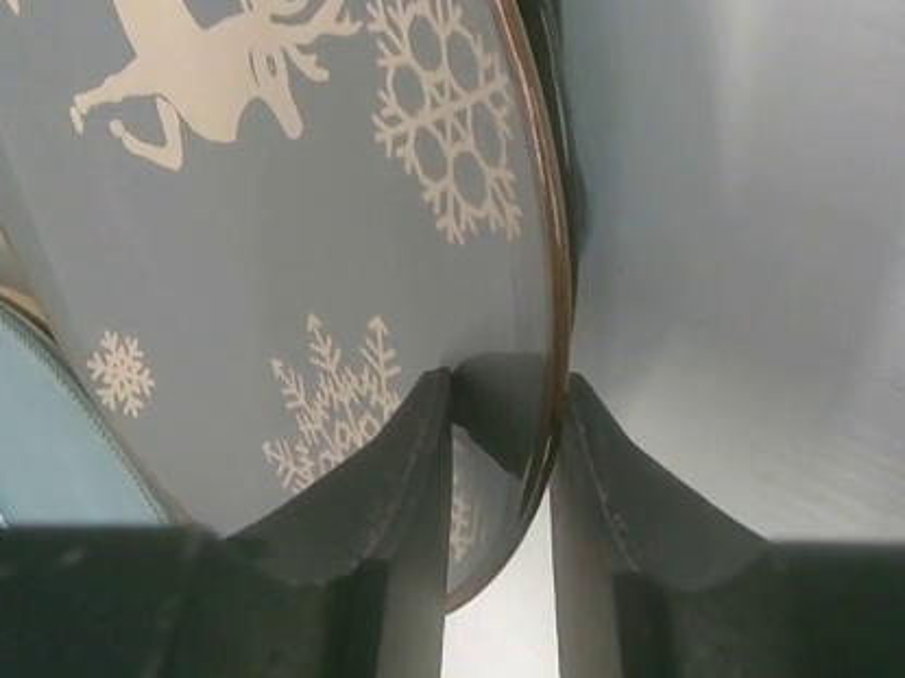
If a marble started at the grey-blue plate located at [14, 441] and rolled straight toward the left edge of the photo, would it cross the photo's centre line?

No

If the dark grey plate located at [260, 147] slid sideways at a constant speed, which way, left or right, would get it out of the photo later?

Right

